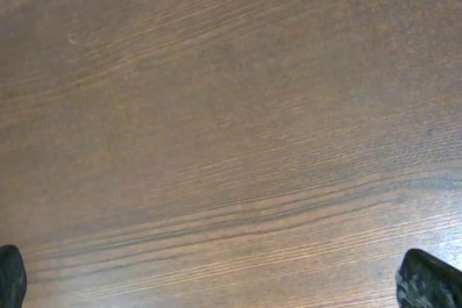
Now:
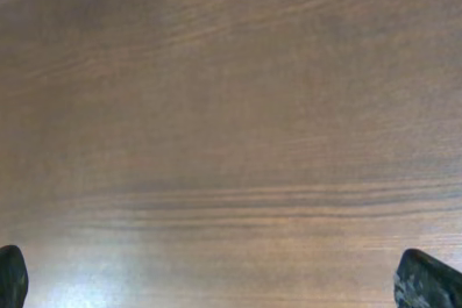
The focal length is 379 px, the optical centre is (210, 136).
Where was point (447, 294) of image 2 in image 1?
on the gripper
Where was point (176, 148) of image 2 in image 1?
[95, 188]
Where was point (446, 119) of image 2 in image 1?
[337, 128]
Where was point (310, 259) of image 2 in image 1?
[238, 279]
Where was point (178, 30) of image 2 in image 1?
[83, 72]
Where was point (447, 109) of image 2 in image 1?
[337, 120]
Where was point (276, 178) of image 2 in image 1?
[196, 205]
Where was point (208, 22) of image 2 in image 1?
[112, 62]
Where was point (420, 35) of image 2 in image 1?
[304, 56]
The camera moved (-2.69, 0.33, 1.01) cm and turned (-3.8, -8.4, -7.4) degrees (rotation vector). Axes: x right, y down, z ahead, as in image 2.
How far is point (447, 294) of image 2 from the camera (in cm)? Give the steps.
Same point in image 1: it moves with the camera, so can't triangulate
Depth ≈ 7.5 cm
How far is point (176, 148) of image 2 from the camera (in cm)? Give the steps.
Same point in image 1: (95, 188)
Lens distortion: small
Without the rotation = (95, 188) rotated by (3.8, 8.4, 7.4) degrees = (150, 150)
Shift in x = 150 − 176 = -26 px
Pixels from centre = 150 − 210 = -60 px
Depth = (focal length × move right − pixels from centre × move ahead) ÷ shift = (379 × (-2.69) − (-60) × 1.01) ÷ (-26) = (-1019.51 − (-60.6)) ÷ (-26) = -958.91 ÷ (-26) = 36.9 cm
